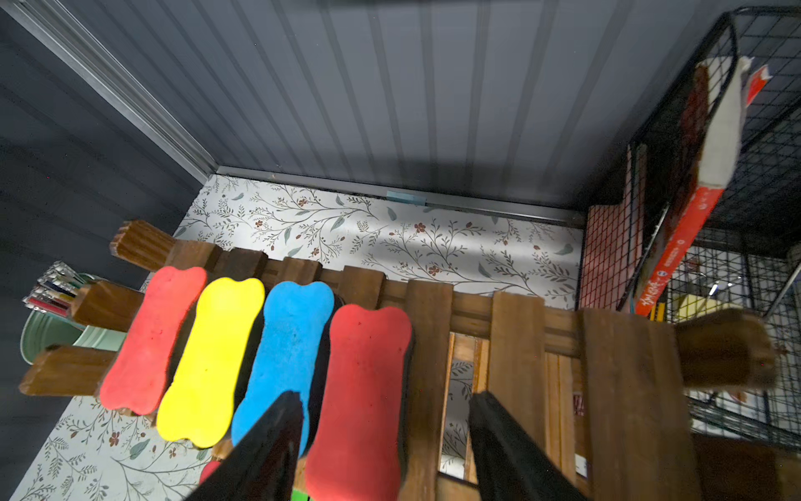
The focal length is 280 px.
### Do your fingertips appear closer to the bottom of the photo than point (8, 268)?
Yes.

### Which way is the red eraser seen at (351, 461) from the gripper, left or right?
Left, I think.

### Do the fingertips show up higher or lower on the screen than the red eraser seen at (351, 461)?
In the picture, the fingertips appear higher than the red eraser seen at (351, 461).

